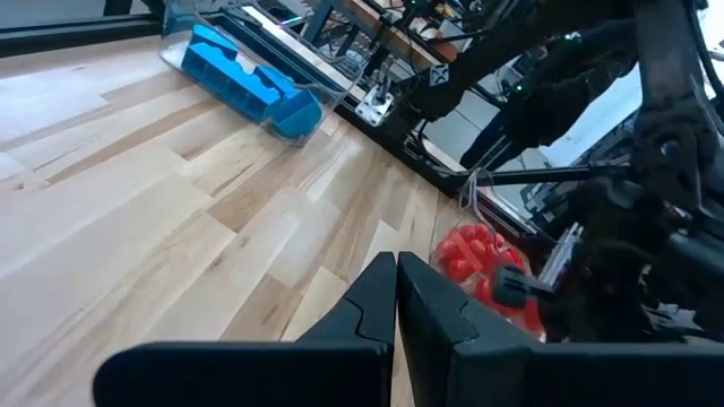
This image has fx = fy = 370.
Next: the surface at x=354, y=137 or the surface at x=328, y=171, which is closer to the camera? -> The surface at x=328, y=171.
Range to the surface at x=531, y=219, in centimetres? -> 75.5 cm.
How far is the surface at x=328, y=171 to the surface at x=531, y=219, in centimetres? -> 46.3 cm.
